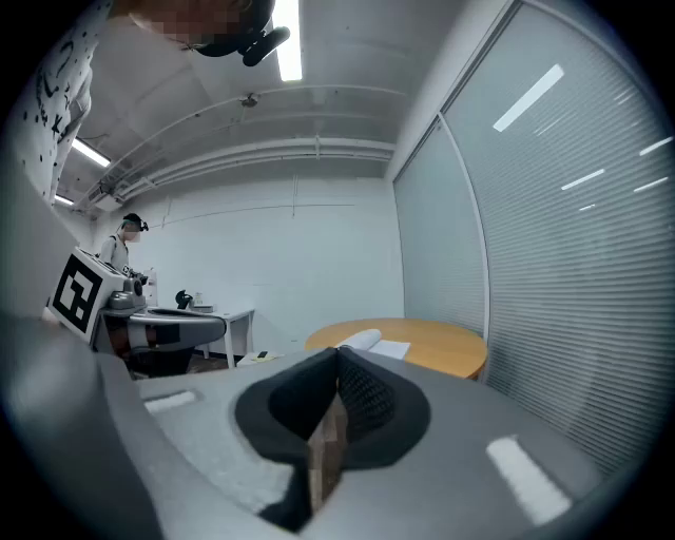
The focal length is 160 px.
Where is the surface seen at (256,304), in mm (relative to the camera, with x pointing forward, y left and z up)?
(2037, 1105, -449)

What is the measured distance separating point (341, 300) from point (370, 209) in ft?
4.559

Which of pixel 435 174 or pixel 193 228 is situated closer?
pixel 435 174

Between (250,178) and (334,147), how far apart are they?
1449 mm

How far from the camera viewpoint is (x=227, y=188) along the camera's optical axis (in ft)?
7.124

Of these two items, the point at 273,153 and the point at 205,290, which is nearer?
the point at 273,153

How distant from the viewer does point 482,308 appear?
0.773 meters

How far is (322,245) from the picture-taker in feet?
7.095

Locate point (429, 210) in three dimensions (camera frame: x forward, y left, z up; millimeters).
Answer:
(1306, -860, 570)

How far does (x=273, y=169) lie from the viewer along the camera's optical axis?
225.2 centimetres

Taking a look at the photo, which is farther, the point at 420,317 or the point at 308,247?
the point at 308,247

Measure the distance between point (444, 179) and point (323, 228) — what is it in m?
1.571

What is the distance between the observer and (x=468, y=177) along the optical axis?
2.596 ft

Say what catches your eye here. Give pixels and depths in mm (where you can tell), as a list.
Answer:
- book [366, 341]: 701 mm
- white desk [232, 313]

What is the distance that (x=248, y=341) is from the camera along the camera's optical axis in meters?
1.954

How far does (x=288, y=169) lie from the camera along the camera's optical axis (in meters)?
2.266

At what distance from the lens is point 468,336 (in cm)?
71.2

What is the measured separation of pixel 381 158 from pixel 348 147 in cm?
50.4
